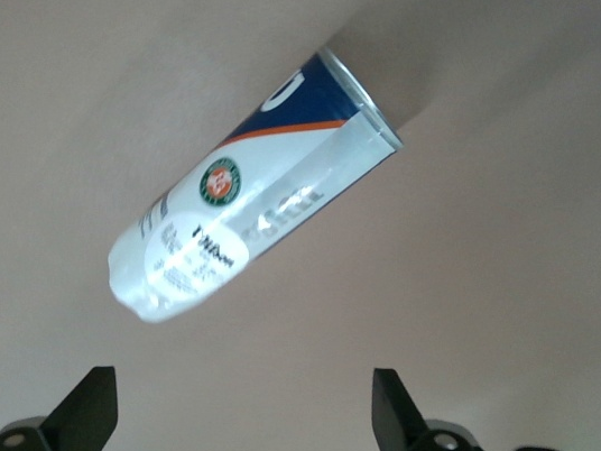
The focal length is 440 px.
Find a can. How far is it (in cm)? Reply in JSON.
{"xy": [319, 134], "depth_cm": 23.7}
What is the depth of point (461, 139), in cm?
29.4
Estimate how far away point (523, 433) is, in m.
0.42
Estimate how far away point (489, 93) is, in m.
0.28
